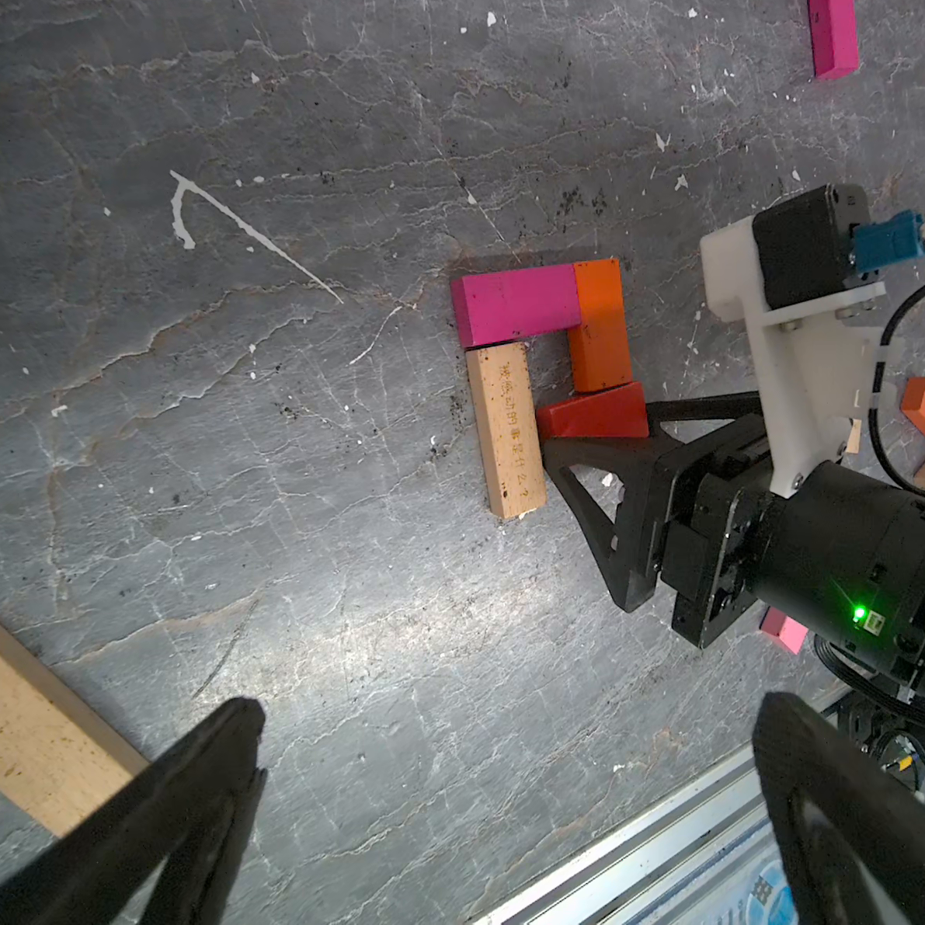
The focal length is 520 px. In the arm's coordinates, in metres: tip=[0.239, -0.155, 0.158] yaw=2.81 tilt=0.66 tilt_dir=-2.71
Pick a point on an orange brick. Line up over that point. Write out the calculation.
Orange brick: pixel (599, 340)
Going straight down, the gripper lands at: (343, 557)
Gap right in the image ~ 0.124 m
Gap up in the image ~ 0.092 m
Image right, in the arm's axes = (cos(yaw), sin(yaw)) = (cos(2.81), sin(2.81)) = (-0.946, 0.326)
Image up, in the arm's axes = (-sin(yaw), cos(yaw)) = (-0.326, -0.946)
Move = gap right * image right + gap up * image up = 0.124 * (-0.946, 0.326) + 0.092 * (-0.326, -0.946) = (-0.147, -0.047) m
New position = tip + move = (0.239, -0.155) + (-0.147, -0.047) = (0.092, -0.202) m
Distance to move = sqrt((-0.147)**2 + (-0.047)**2) = 0.154 m
Already lined up (within 0.02 m)? 0.154 >= 0.02, so no
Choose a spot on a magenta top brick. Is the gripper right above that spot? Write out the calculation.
Magenta top brick: pixel (510, 305)
Going straight down, the gripper lands at: (343, 557)
Gap right in the image ~ 0.072 m
Gap up in the image ~ 0.104 m
Image right, in the arm's axes = (cos(yaw), sin(yaw)) = (cos(2.81), sin(2.81)) = (-0.946, 0.326)
Image up, in the arm's axes = (-sin(yaw), cos(yaw)) = (-0.326, -0.946)
Move = gap right * image right + gap up * image up = 0.072 * (-0.946, 0.326) + 0.104 * (-0.326, -0.946) = (-0.102, -0.075) m
New position = tip + move = (0.239, -0.155) + (-0.102, -0.075) = (0.137, -0.230) m
Distance to move = sqrt((-0.102)**2 + (-0.075)**2) = 0.127 m
Lined up (within 0.02 m)? 0.127 >= 0.02, so no
